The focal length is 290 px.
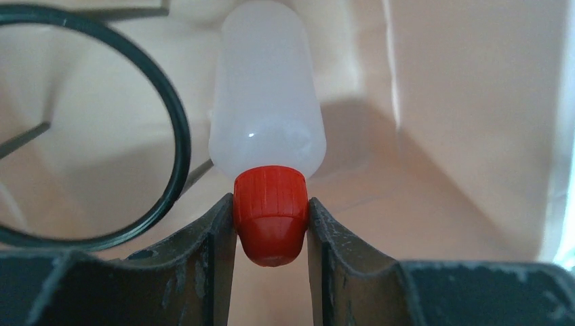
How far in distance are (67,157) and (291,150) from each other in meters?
0.177

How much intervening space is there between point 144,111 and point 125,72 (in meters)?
0.028

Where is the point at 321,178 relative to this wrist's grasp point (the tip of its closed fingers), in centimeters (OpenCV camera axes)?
(3.6, -0.5, 10.7)

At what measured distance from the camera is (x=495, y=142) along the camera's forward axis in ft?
0.498

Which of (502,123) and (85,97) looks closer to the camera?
(502,123)

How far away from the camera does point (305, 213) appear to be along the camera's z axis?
0.120 metres

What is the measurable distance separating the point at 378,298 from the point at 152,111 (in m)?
0.207

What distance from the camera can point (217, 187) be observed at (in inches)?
9.32

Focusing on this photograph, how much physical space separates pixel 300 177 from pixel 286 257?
33mm

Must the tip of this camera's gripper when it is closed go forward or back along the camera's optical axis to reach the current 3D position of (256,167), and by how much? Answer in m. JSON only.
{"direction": "back", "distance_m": 0.029}

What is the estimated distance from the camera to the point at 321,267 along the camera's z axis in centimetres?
8.0

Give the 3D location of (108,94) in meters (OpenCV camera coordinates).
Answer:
(-0.122, -0.048, 0.199)

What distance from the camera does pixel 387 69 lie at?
0.785 feet

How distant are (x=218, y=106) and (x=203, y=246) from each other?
0.240ft

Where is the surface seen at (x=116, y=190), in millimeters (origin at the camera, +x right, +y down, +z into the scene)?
(-129, 19, 220)

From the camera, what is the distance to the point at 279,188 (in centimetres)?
11.6

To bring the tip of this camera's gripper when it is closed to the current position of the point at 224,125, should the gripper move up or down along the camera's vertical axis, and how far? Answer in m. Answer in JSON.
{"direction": "up", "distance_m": 0.034}

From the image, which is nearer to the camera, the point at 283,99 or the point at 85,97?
the point at 283,99

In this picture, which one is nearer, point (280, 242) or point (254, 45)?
point (280, 242)

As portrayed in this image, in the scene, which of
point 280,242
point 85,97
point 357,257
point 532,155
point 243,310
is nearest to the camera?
point 357,257

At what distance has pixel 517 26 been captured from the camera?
0.124 meters

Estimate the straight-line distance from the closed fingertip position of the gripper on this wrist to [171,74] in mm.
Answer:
122

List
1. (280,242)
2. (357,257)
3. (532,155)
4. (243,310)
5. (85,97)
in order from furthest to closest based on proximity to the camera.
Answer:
(243,310)
(85,97)
(532,155)
(280,242)
(357,257)

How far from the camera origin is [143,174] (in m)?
0.221

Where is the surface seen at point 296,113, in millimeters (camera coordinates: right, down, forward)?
(4, -22, 127)

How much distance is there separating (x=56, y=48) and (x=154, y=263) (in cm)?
19.6

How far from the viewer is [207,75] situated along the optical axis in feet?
0.687
